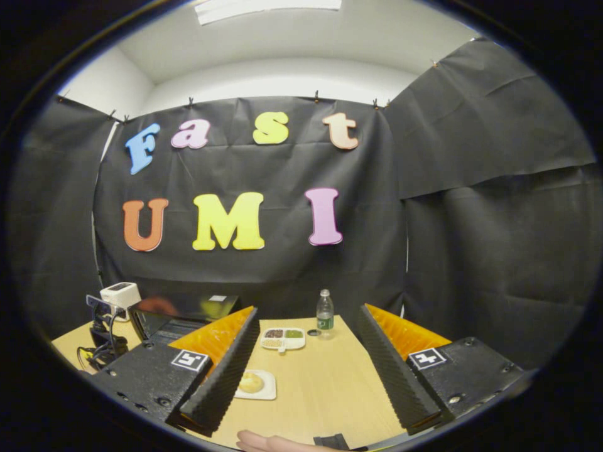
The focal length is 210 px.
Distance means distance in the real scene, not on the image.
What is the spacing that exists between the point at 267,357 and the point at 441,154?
45.62 inches

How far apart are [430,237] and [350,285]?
48.7cm

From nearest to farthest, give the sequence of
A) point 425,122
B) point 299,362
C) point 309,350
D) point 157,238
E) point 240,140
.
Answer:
point 299,362, point 309,350, point 425,122, point 157,238, point 240,140

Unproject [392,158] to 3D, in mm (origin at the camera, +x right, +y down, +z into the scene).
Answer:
(543, -461, 1056)

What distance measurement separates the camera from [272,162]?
1036 mm

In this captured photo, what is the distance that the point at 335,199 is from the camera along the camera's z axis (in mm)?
1009

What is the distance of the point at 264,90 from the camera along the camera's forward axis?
1119 millimetres

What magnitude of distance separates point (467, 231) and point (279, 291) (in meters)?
0.891

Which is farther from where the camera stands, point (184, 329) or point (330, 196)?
point (330, 196)

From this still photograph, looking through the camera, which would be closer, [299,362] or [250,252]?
[299,362]

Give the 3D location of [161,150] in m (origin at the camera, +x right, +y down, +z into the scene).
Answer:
(-0.862, -0.532, 0.932)

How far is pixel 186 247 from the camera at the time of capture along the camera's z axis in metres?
0.908

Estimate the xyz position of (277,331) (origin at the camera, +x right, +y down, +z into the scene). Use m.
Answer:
(-0.100, 0.485, 0.710)

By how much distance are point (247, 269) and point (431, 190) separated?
3.225ft

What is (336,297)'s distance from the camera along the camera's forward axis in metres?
0.960

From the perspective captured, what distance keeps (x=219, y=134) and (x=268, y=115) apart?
12.78 inches

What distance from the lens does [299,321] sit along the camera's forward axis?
0.823 meters

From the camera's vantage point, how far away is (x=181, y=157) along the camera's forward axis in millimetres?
952

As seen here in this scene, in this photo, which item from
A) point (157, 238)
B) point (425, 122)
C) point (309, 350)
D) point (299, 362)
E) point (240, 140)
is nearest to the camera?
point (299, 362)

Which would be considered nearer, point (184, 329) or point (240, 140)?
point (184, 329)

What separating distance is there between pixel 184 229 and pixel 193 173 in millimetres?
348

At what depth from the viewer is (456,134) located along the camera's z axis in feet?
1.890

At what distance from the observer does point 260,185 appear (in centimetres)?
101.7
